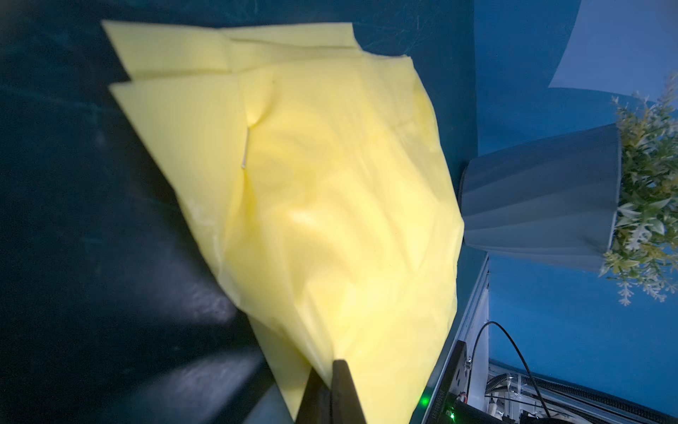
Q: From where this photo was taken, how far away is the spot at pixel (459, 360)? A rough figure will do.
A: 298 mm
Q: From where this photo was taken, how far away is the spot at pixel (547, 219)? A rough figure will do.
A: 212 mm
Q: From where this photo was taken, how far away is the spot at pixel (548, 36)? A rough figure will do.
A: 268 mm
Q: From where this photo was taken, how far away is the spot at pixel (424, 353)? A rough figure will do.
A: 169 mm
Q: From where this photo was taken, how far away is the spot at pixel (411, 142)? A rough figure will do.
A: 147 mm
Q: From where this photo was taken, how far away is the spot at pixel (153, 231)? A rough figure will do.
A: 65 mm
